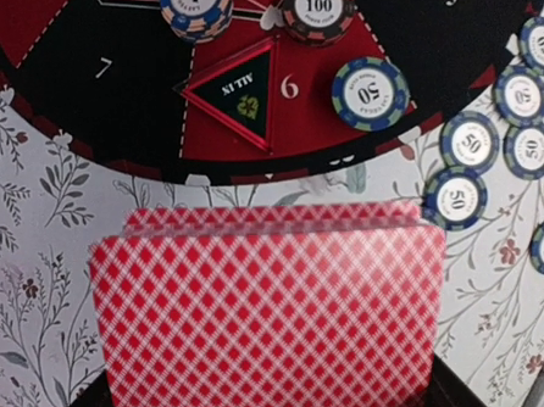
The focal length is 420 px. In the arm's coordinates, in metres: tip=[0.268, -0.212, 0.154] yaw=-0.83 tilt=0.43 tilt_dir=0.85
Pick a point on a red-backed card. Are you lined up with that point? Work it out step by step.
Red-backed card: pixel (257, 344)
Going straight down, the gripper lands at: (276, 371)
Offset right in the image ~ -0.002 m
Offset up in the image ~ 0.020 m
Image right, in the arm's axes = (cos(yaw), sin(yaw)) = (cos(-0.83), sin(-0.83)) = (0.675, -0.738)
Image up, in the arm's axes = (-sin(yaw), cos(yaw)) = (0.738, 0.675)
Move = offset right * image right + offset up * image up = -0.002 * (0.675, -0.738) + 0.020 * (0.738, 0.675) = (0.013, 0.015) m
Target = tip + move = (0.268, -0.212) + (0.013, 0.015) = (0.281, -0.197) m
Length of the move = sqrt(0.013**2 + 0.015**2) = 0.01985 m
Lined up (within 0.02 m)? 0.01985 < 0.02, so yes
